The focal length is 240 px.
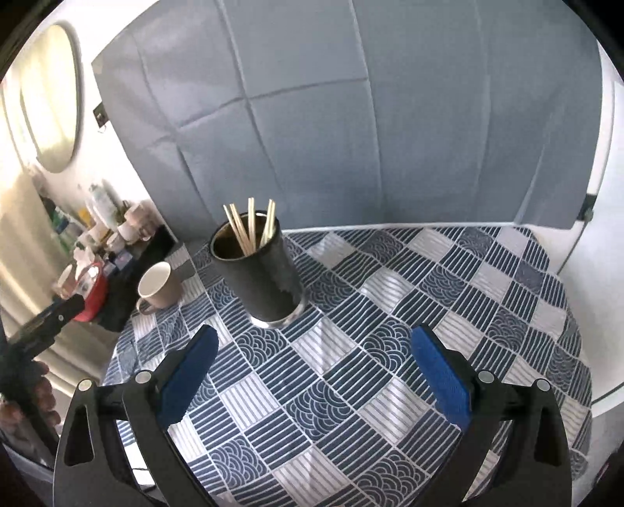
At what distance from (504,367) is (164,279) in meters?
0.671

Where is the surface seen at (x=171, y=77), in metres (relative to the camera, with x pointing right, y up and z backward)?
(-0.265, 0.347, -0.296)

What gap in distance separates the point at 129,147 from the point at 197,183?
232 mm

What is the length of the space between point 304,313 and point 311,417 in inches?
6.99

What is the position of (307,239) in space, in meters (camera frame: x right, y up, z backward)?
(-0.008, 0.045, -0.531)

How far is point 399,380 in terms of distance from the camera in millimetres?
289

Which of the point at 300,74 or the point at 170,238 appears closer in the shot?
the point at 300,74

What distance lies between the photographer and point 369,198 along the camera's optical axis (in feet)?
1.498

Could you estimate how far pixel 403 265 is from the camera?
42.3 cm

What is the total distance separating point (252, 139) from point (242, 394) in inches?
17.25

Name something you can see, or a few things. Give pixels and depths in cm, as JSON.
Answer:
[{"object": "chopstick cup", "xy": [257, 269], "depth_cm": 30.4}]

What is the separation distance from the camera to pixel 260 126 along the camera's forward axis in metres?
0.373

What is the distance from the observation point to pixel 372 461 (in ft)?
0.712

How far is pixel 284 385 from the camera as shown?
0.319 m

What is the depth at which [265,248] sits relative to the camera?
11.60 inches

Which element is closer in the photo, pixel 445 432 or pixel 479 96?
pixel 445 432

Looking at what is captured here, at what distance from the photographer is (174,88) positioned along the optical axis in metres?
0.316

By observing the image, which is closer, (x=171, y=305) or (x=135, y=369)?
(x=135, y=369)
